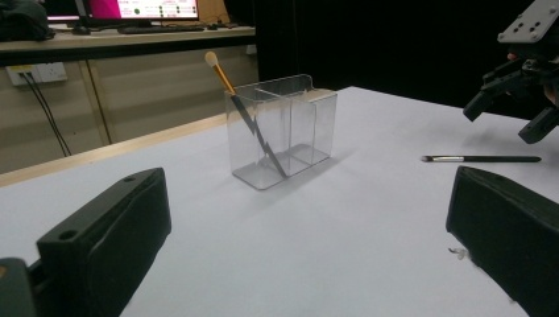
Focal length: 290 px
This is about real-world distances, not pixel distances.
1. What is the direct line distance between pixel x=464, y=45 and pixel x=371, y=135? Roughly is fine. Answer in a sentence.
Pixel x=464, y=45 and pixel x=371, y=135 are 91 centimeters apart.
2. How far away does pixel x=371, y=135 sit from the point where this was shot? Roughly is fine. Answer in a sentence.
The distance from the camera to pixel x=371, y=135 is 45 centimeters.
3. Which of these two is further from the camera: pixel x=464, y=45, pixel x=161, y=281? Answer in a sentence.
Seen from the camera, of pixel x=464, y=45 and pixel x=161, y=281 the further one is pixel x=464, y=45.
